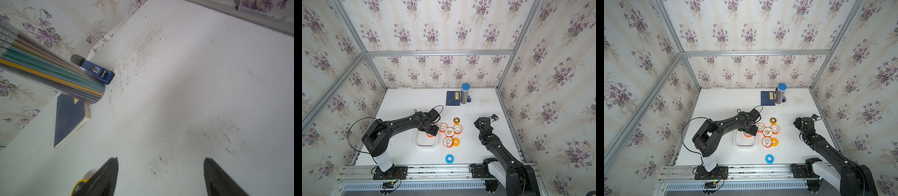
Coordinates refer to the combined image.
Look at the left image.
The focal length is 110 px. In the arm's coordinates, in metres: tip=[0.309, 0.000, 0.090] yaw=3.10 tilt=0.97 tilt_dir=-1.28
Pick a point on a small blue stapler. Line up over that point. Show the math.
Small blue stapler: at (99, 72)
Going straight down, the gripper lands at: (183, 160)
Gap right in the image ~ -0.203 m
Gap up in the image ~ 0.195 m
Image right, in the arm's axes = (cos(yaw), sin(yaw)) = (cos(3.10), sin(3.10)) = (-0.999, 0.042)
Image up, in the arm's axes = (-sin(yaw), cos(yaw)) = (-0.042, -0.999)
Move = gap right * image right + gap up * image up = -0.203 * (-0.999, 0.042) + 0.195 * (-0.042, -0.999) = (0.195, -0.203) m
Goal = tip + move = (0.309, 0.000) + (0.195, -0.203) = (0.504, -0.203) m
Distance to move = sqrt(0.195**2 + (-0.203)**2) = 0.281 m
Lined up already (within 0.02 m)? 0.281 >= 0.02, so no
